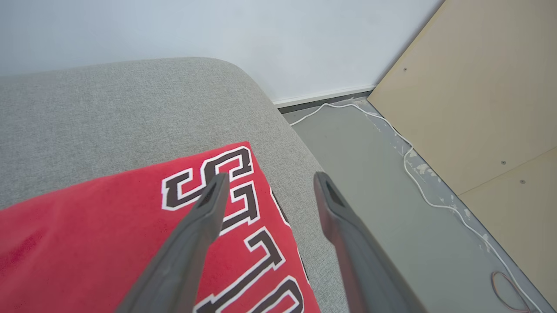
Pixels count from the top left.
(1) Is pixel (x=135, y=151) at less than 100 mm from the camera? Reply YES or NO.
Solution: NO
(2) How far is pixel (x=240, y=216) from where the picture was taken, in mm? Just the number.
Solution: 136
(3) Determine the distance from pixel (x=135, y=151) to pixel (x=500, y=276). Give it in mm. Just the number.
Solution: 1061
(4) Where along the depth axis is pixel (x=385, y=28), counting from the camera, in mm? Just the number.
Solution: 689
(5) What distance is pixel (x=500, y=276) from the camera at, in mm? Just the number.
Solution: 657
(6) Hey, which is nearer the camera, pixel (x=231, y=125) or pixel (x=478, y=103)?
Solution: pixel (x=231, y=125)
